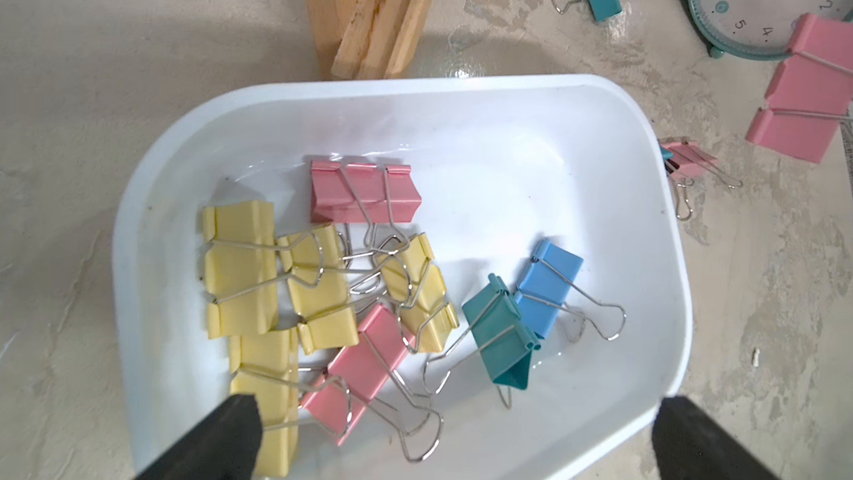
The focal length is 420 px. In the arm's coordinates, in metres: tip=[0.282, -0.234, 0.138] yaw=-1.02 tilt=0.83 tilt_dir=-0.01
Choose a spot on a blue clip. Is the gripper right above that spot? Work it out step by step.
Blue clip: pixel (541, 288)
Going straight down, the gripper lands at: (344, 347)
Gap right in the picture: about 0.114 m
Gap up in the picture: about 0.021 m
Picture right, in the arm's axes = (cos(yaw), sin(yaw)) = (cos(-1.02), sin(-1.02)) = (0.523, -0.852)
Picture up, in the arm's axes = (-sin(yaw), cos(yaw)) = (0.852, 0.523)
Move = gap right * picture right + gap up * picture up = 0.114 * (0.523, -0.852) + 0.021 * (0.852, 0.523) = (0.078, -0.086) m
Target = tip + move = (0.282, -0.234) + (0.078, -0.086) = (0.360, -0.320) m
Length of the move = sqrt(0.078^2 + (-0.086)^2) = 0.116 m
Lined up (within 0.02 m)? 0.116 >= 0.02, so no
